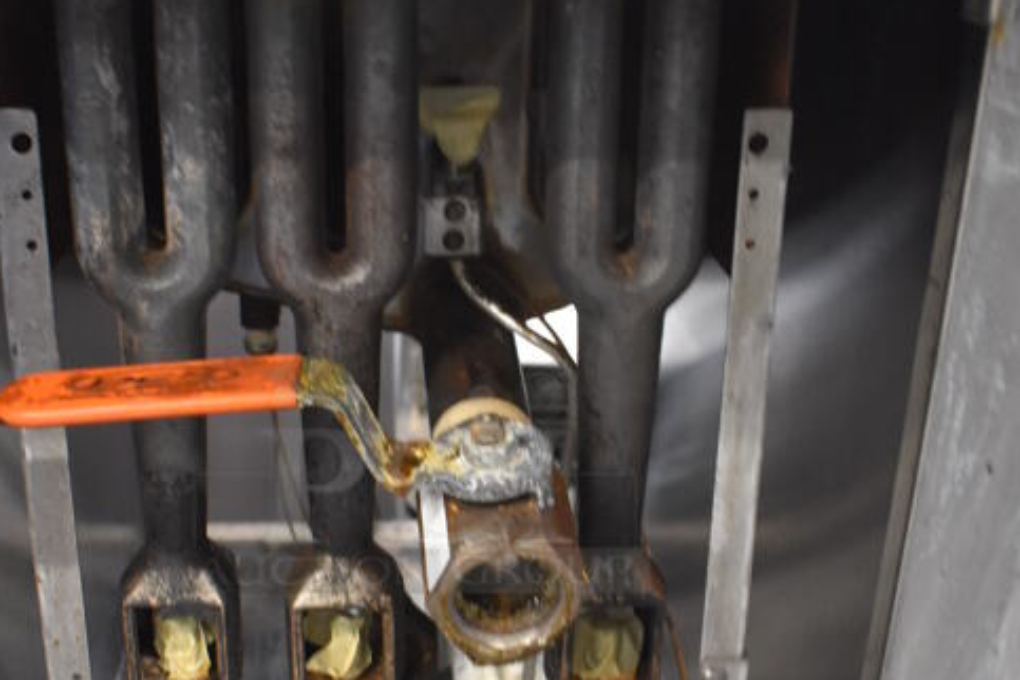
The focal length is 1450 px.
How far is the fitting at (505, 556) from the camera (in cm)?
58.9
